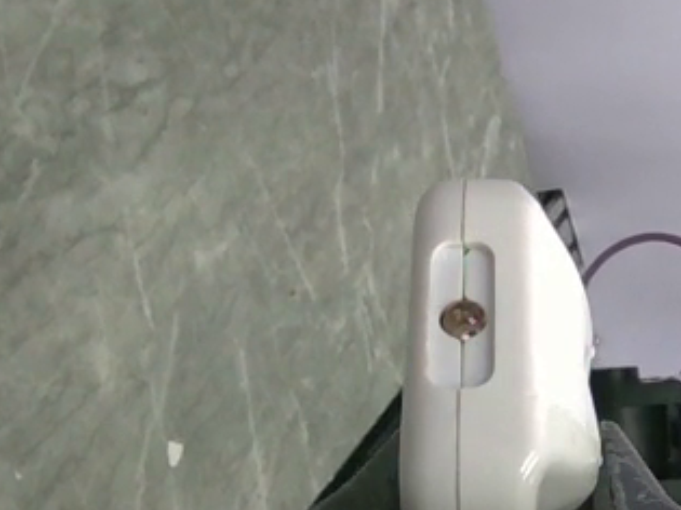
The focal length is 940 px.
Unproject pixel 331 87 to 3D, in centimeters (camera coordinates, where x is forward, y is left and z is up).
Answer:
(51.4, 0.2, 8.8)

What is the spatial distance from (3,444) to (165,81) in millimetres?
160

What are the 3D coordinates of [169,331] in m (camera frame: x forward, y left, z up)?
(0.397, 0.066, -0.031)

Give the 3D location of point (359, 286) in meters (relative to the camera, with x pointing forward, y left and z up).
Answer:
(0.514, -0.012, -0.017)

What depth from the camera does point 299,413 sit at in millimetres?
456

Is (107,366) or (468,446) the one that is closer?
(468,446)

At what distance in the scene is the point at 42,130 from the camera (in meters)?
0.362

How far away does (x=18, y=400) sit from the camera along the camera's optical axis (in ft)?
1.107

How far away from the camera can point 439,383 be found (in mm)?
96

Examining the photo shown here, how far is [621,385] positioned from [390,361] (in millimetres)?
134

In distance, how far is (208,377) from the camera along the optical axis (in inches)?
16.20

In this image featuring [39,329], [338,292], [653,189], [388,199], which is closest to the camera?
[39,329]

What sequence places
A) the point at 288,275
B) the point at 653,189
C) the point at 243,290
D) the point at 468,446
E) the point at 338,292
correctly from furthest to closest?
the point at 653,189 → the point at 338,292 → the point at 288,275 → the point at 243,290 → the point at 468,446

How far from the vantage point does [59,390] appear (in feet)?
1.152

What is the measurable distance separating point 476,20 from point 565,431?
619 millimetres

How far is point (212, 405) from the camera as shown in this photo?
1.347ft

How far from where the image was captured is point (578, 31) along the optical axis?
0.699 m

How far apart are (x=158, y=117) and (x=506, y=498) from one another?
339 mm

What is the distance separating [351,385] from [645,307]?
383 millimetres

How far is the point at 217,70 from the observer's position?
441 mm

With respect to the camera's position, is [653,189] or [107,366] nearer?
[107,366]

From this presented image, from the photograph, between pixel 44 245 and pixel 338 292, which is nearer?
pixel 44 245

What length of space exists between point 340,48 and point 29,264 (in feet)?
0.775
